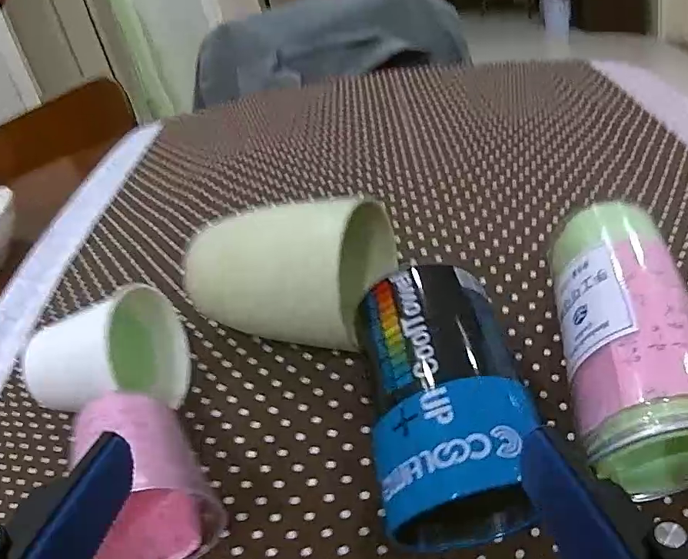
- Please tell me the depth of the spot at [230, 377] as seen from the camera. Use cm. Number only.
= 26.2
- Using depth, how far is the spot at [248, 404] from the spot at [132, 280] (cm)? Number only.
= 17.3
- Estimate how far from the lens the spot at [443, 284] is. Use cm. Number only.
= 19.5
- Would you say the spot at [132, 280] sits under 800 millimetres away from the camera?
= yes
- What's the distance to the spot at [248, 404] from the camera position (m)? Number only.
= 0.246
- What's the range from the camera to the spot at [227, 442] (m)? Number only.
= 0.230
